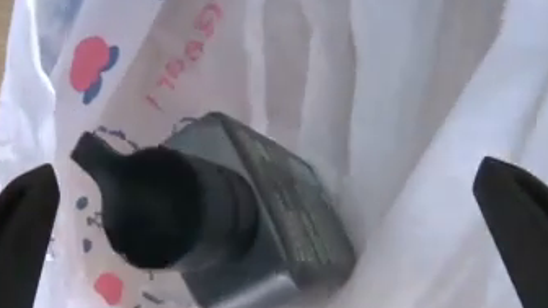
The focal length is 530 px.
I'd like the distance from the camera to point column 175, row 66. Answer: 28.6 cm.
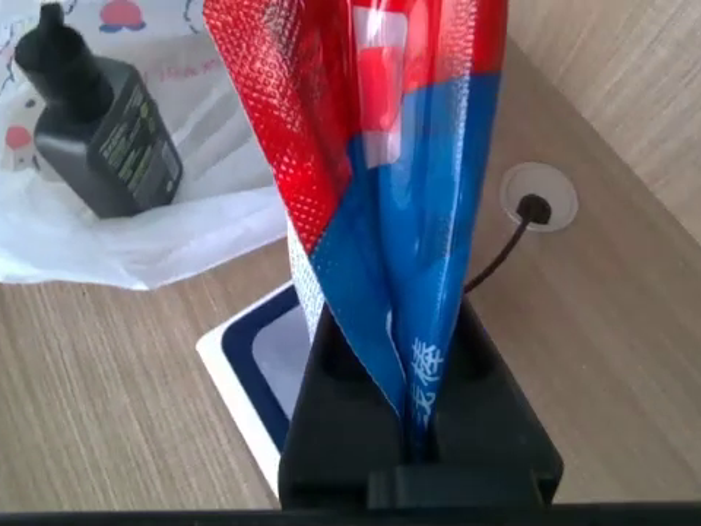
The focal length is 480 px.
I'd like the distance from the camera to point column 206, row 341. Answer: 27.0 cm.
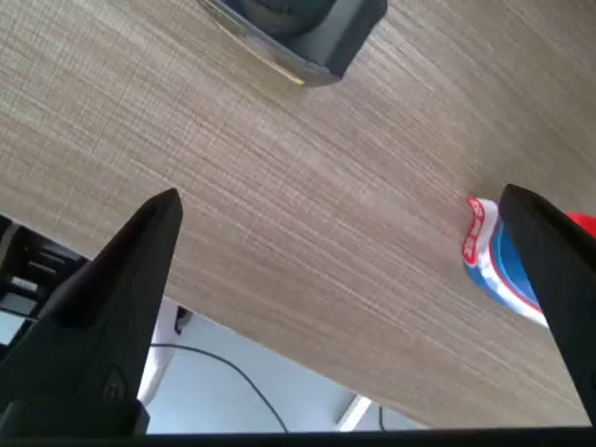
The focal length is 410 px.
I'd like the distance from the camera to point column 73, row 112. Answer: 22.2 cm.
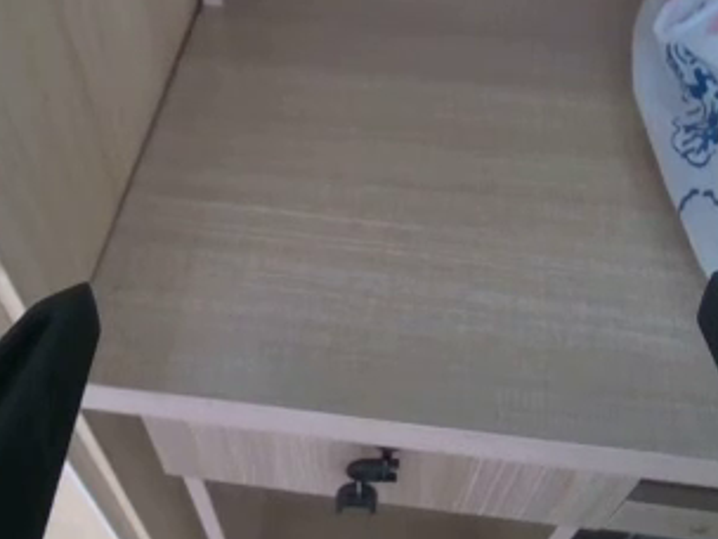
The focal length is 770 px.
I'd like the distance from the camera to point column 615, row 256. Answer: 44.8 cm.
